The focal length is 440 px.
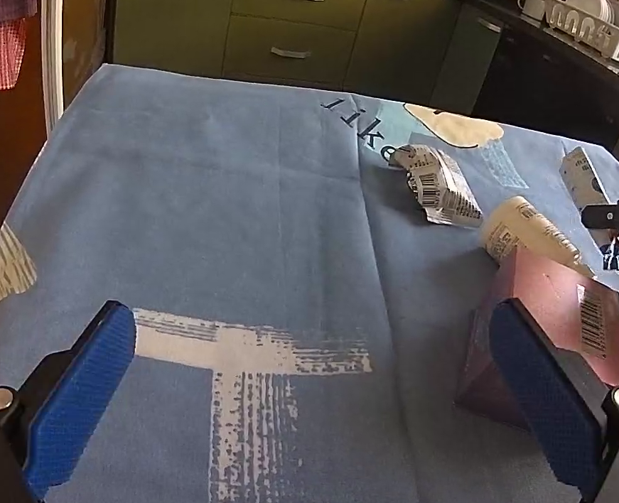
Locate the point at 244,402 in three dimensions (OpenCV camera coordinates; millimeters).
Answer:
(-28, 67, 183)

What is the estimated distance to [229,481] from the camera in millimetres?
155

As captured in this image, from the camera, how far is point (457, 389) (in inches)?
8.21

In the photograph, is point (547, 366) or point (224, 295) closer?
point (547, 366)

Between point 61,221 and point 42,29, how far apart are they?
27.57 inches

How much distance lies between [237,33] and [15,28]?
2.656 feet

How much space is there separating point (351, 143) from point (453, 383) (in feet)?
0.723

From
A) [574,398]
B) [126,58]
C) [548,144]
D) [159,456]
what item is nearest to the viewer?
[574,398]

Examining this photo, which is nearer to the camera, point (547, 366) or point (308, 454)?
point (547, 366)

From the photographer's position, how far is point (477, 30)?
1.355 metres

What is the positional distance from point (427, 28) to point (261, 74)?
658 millimetres

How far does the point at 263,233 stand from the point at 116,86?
197 millimetres

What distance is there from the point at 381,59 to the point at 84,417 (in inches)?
64.92

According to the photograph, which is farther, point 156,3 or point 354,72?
point 354,72

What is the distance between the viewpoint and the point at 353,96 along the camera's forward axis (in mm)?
404

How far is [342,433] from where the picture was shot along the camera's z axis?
18.2 centimetres

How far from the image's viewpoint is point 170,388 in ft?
0.587

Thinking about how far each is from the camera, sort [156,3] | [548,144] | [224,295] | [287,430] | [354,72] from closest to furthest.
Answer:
[287,430] < [224,295] < [548,144] < [156,3] < [354,72]

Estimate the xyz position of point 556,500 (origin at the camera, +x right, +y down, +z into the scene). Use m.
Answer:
(0.119, 0.128, 0.165)

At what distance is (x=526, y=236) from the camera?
0.260 m

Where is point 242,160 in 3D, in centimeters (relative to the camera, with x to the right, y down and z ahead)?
(-4.8, -6.5, 31.0)

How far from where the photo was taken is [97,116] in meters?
0.300

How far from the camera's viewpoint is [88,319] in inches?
7.54
